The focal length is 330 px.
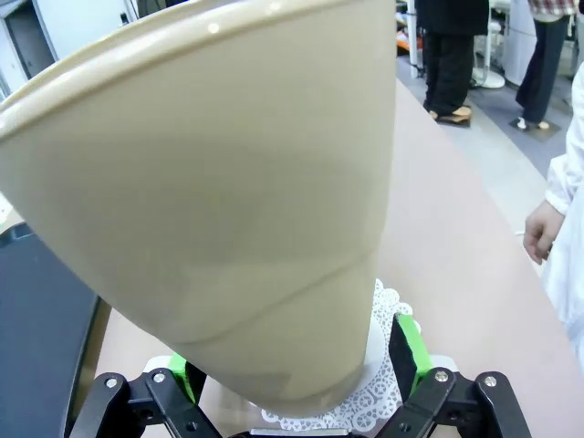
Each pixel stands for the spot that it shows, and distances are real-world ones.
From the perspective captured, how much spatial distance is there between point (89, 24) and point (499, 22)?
4.21m

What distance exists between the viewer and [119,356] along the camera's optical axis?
0.18 metres

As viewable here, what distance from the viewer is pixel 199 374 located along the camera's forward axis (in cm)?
11.2

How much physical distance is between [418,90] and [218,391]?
244.8 centimetres

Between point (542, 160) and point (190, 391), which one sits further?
point (542, 160)

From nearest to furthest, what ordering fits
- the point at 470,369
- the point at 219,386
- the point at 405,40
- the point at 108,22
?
1. the point at 470,369
2. the point at 219,386
3. the point at 405,40
4. the point at 108,22

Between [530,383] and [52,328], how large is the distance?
1.042ft

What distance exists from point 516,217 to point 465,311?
1.38 m

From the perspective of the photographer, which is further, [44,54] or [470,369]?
[44,54]

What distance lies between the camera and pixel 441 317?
162mm

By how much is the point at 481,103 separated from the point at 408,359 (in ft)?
7.92

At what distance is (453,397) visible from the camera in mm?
85

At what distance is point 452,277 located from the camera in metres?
0.18

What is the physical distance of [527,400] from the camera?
0.385 feet

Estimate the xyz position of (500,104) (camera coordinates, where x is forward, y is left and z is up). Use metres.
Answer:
(1.911, -1.453, 0.890)

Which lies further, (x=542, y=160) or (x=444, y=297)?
(x=542, y=160)

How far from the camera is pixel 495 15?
2123 millimetres

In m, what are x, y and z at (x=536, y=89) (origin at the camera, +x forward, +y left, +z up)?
(1.440, -1.404, 0.818)

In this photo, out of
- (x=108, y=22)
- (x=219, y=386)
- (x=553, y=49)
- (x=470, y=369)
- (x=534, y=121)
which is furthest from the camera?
(x=108, y=22)

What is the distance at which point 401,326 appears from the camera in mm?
122

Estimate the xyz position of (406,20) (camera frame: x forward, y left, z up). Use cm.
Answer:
(213.2, -87.3, 164.5)

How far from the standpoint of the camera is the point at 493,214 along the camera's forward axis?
0.20 meters

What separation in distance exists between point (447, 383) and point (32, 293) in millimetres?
326
